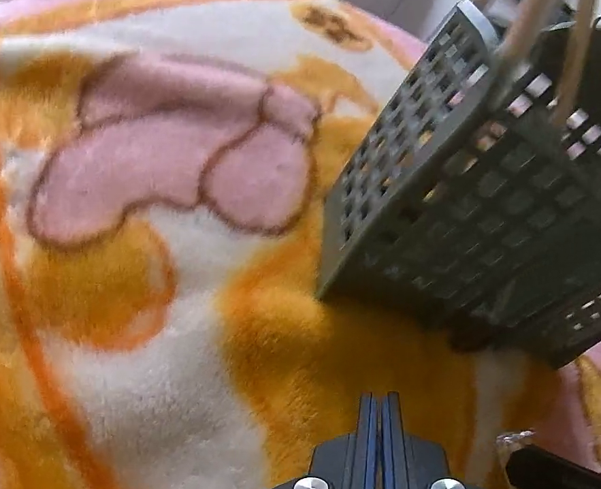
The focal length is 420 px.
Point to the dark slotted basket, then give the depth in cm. (487,214), 14.1 cm
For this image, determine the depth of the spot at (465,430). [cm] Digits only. 16.7
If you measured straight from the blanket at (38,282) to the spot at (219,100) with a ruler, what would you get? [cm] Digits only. 14.4
